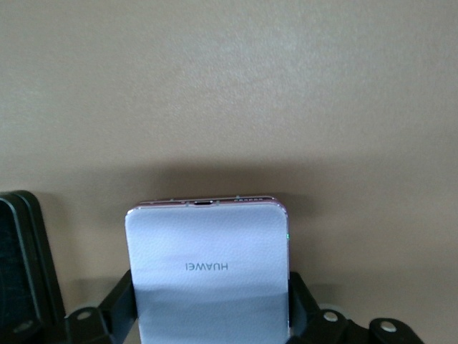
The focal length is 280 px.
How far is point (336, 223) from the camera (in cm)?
13.6
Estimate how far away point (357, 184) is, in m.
0.13
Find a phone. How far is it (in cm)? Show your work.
Position in the image: (209, 257)
Opposite edges: (131, 270), (288, 270)
Size in pixels = 288 - 131 = 157 px
True size ≈ 7.2 cm
Distance = focal length · true size / size in pixels = 280 · 7.2 / 157 = 12.8 cm
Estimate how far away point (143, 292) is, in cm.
13.0
